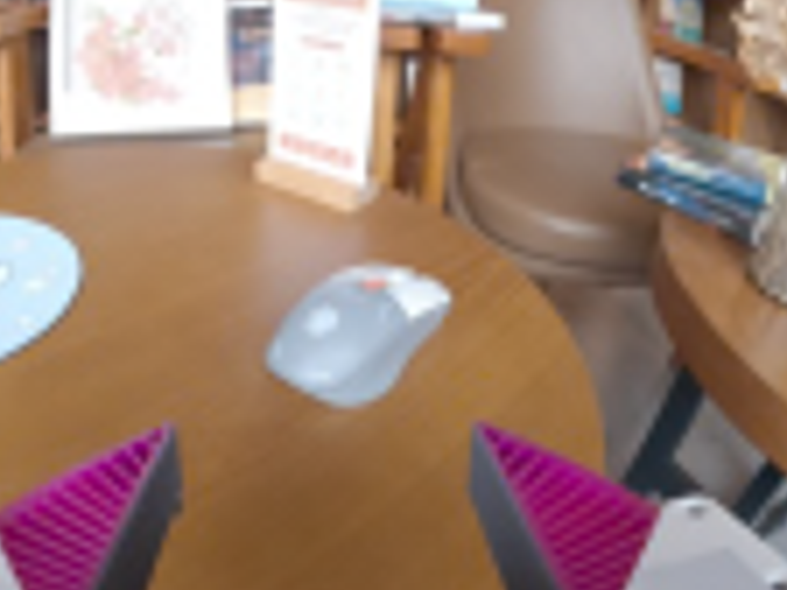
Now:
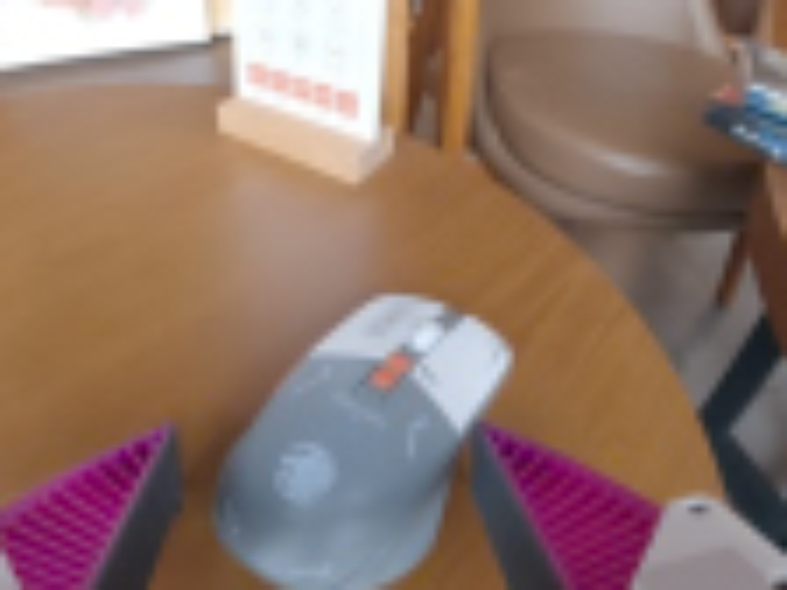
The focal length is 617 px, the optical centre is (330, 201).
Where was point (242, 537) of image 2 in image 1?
[285, 362]
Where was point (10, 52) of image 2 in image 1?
[68, 123]
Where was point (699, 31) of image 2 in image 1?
[648, 125]
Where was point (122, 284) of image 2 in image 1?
[200, 258]
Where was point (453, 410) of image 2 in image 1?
[405, 302]
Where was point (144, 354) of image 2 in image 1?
[217, 292]
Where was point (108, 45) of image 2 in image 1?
[150, 125]
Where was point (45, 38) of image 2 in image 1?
[98, 115]
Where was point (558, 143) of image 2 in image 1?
[511, 212]
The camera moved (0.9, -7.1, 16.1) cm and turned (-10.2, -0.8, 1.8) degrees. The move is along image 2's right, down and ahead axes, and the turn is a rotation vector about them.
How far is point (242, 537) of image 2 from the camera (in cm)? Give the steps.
Match in image 1: (285, 362)
Lens distortion: too large to triangulate
Depth by eye ≈ 16.1 cm
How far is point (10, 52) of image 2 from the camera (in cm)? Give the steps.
Match in image 1: (68, 123)
Lens distortion: too large to triangulate
Depth by eye ≈ 67.6 cm
